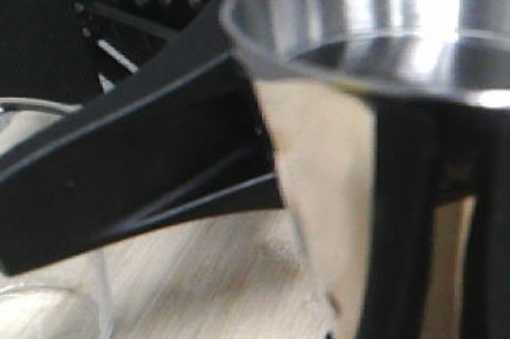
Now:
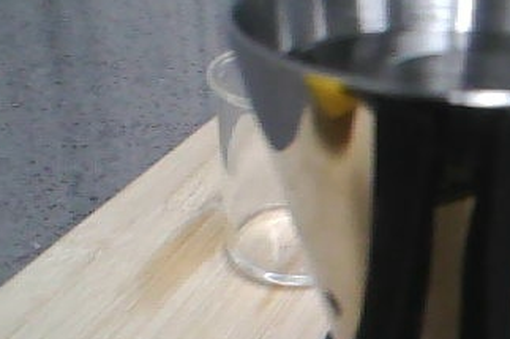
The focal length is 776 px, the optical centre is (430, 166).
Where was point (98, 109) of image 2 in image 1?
out of view
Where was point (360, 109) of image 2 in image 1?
moved
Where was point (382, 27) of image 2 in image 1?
moved
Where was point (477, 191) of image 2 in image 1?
moved
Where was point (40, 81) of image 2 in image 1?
out of view
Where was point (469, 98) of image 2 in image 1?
moved
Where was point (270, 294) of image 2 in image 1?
out of view
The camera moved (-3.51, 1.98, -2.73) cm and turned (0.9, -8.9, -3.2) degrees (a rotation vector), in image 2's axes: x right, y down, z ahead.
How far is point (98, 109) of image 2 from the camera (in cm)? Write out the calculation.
In image 1: out of view, so can't triangulate
Depth ≈ 36.2 cm
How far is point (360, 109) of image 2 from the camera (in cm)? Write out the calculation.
In image 1: it moved, so can't triangulate
Depth ≈ 6.1 cm
